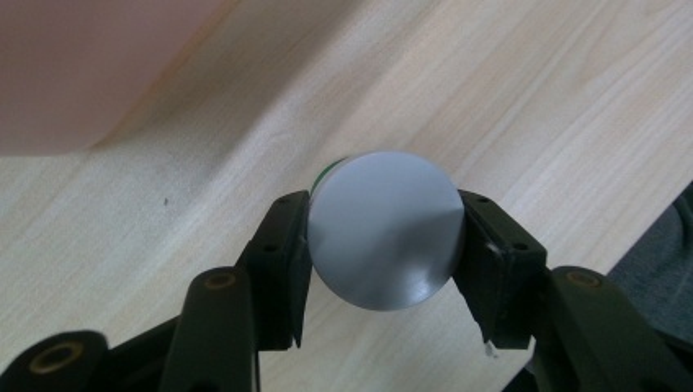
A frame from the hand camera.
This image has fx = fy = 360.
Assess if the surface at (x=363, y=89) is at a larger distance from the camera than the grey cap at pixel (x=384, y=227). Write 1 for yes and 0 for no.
1

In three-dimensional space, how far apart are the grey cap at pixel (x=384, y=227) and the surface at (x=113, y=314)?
approx. 11.7 centimetres

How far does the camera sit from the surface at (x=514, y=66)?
approx. 14.5 centimetres

